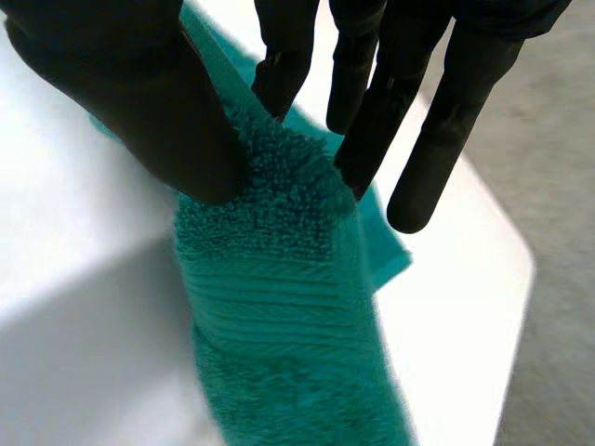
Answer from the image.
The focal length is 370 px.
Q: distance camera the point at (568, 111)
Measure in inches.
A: roughly 21.1 inches
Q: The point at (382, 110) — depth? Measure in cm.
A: roughly 14.5 centimeters
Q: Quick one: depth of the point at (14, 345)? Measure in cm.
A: roughly 18.2 centimeters
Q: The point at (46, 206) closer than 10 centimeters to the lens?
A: no
